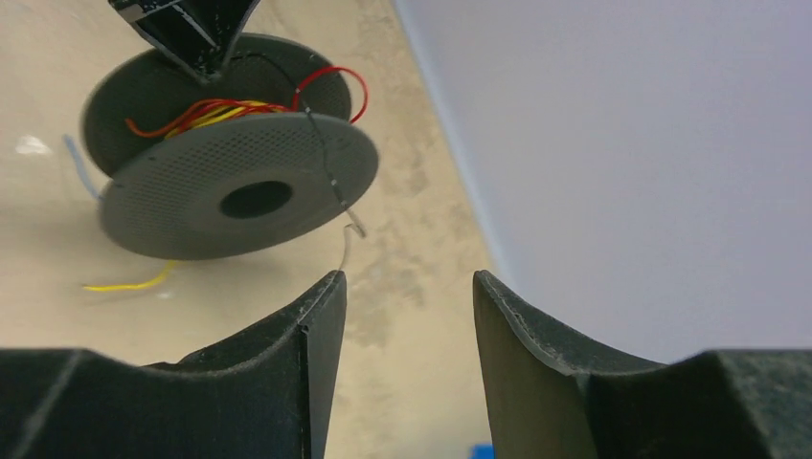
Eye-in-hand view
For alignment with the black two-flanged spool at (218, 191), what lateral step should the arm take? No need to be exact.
Left by 13 cm.
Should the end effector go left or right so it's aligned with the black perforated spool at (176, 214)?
Left.
